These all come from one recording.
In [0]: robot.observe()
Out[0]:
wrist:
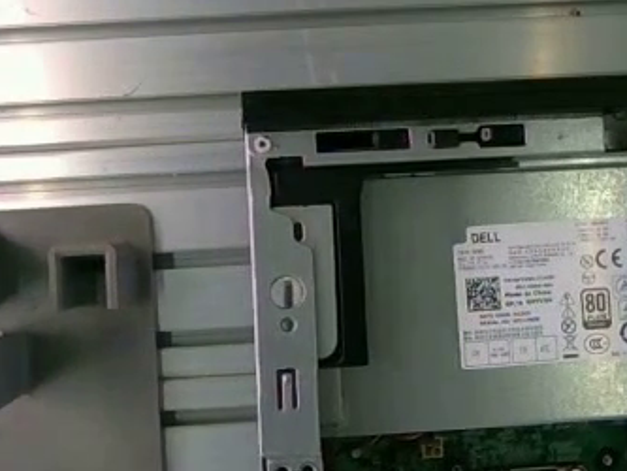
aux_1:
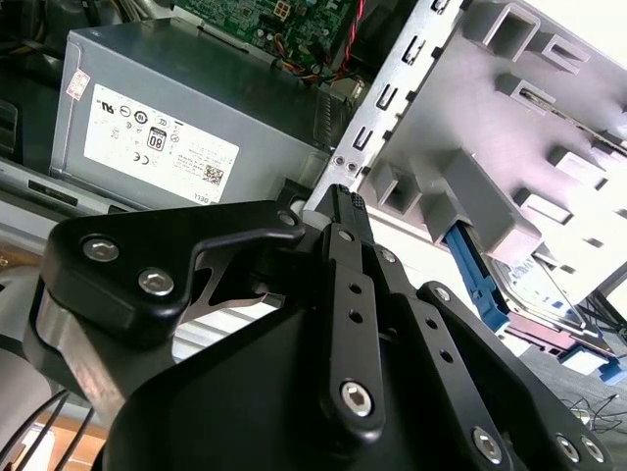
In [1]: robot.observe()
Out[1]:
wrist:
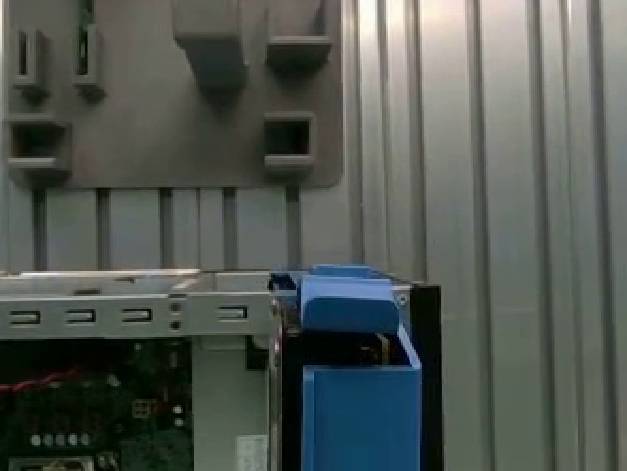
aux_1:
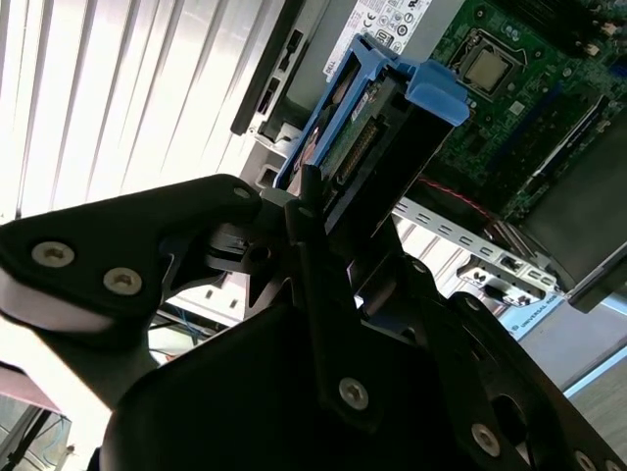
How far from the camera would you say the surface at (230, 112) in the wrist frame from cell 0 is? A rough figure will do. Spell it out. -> Thirty-eight centimetres.
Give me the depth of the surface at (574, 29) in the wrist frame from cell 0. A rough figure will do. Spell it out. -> Thirty-nine centimetres.
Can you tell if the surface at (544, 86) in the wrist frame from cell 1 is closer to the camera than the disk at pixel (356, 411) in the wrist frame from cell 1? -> Nope.
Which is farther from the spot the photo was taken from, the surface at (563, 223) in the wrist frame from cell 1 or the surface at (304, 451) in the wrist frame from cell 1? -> The surface at (563, 223) in the wrist frame from cell 1.
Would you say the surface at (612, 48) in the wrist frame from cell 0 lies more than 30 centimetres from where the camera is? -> Yep.
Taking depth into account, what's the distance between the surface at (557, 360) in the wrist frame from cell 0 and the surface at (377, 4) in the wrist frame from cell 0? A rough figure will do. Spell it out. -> Twenty-three centimetres.
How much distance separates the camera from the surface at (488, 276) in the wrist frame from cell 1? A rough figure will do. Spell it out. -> Forty-eight centimetres.
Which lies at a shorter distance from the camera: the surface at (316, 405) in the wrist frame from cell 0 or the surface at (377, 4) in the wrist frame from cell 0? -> The surface at (316, 405) in the wrist frame from cell 0.
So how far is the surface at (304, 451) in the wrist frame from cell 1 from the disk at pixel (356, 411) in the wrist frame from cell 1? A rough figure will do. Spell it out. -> One centimetre.
